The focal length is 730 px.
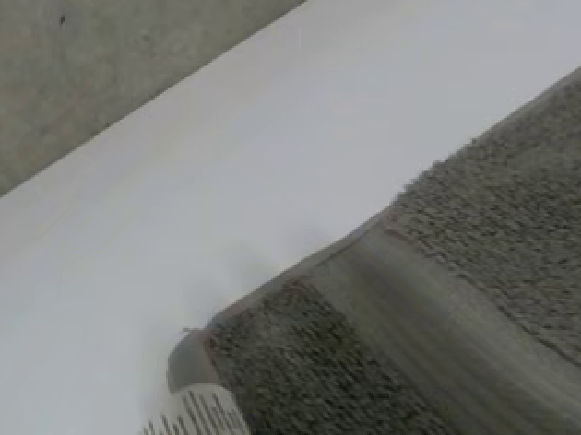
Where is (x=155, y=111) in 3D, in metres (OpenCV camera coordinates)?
(-0.118, -0.094, 0.642)

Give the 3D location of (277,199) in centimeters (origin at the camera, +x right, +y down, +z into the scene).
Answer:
(-0.7, -1.1, 43.6)

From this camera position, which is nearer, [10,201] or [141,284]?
[141,284]

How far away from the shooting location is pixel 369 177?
406mm

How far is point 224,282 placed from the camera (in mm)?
394

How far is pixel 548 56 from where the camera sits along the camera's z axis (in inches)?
16.30

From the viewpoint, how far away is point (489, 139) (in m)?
0.381

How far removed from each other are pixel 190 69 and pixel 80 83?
0.327 ft

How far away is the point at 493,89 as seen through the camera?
41.5cm

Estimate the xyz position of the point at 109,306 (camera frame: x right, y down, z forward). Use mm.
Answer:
(-103, 51, 425)

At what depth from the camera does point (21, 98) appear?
2.071 feet

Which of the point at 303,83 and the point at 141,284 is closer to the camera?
the point at 141,284

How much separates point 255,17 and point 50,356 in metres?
0.394

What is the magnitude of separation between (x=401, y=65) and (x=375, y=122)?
6.7cm

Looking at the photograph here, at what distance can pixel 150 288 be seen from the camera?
1.385 feet

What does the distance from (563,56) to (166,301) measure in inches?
10.43

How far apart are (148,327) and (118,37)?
34.1 cm

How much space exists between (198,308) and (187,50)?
1.161ft

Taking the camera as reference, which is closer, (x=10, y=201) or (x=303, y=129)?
(x=303, y=129)

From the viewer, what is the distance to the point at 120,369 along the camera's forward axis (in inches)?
14.67

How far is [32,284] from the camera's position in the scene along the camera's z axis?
1.605ft
